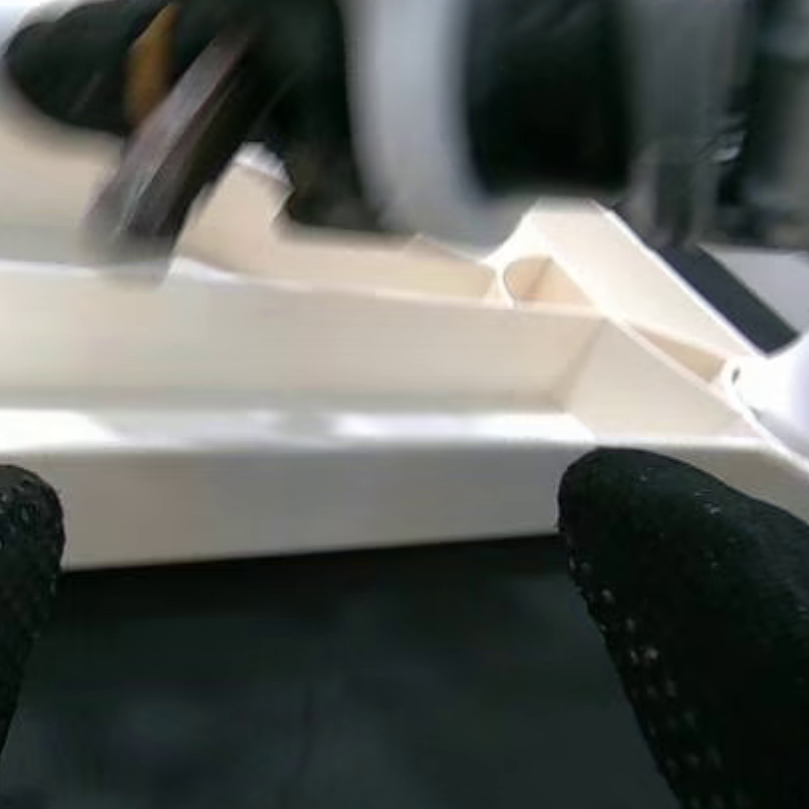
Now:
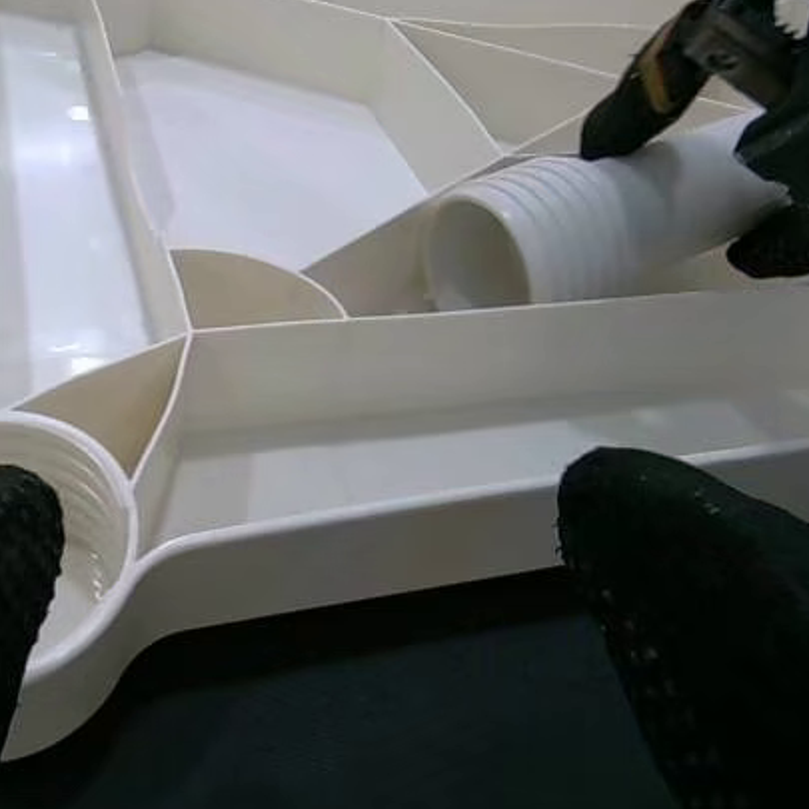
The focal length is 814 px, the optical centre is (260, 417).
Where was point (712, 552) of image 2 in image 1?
on the gripper
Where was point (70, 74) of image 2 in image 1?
out of view
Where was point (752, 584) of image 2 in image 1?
on the gripper
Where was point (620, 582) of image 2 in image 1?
on the gripper
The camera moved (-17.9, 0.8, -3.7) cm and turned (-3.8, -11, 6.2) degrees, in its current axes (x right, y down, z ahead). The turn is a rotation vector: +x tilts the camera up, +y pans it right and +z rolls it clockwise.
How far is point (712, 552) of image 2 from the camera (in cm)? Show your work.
Match in image 1: it moves with the camera, so can't triangulate
Depth ~ 7.2 cm
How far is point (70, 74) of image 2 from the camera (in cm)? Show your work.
Match in image 1: out of view, so can't triangulate
Depth ~ 31.2 cm
